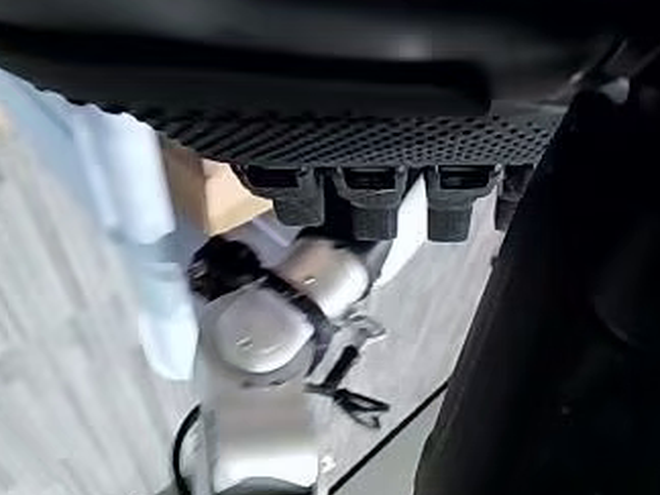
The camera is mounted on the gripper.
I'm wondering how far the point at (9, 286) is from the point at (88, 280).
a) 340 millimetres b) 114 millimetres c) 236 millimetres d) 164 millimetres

b

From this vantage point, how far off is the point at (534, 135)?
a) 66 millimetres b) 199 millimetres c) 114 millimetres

a

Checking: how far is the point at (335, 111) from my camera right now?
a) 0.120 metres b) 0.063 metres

b

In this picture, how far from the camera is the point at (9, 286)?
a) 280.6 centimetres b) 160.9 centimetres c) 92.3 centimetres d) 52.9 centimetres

c

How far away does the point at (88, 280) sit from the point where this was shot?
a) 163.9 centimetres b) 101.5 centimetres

b

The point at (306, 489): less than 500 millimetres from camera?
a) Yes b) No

a

